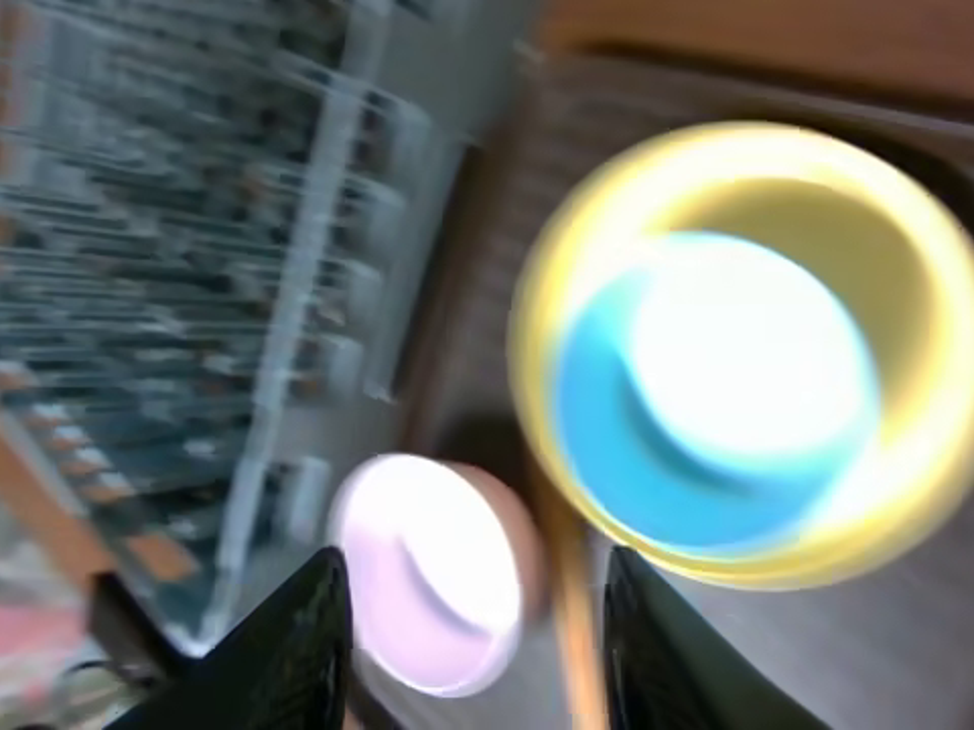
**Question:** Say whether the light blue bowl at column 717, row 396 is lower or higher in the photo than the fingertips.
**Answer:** higher

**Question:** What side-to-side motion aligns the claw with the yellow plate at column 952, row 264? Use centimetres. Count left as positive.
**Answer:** -17.1

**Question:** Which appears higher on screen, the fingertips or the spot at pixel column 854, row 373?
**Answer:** the spot at pixel column 854, row 373

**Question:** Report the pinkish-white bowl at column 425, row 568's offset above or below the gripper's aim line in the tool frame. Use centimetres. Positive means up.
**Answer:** -20.3

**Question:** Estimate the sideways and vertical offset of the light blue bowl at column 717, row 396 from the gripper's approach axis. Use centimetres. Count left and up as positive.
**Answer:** -10.7, -6.2

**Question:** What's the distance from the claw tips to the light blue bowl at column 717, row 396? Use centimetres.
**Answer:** 22.2

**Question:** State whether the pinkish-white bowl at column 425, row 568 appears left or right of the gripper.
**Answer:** left

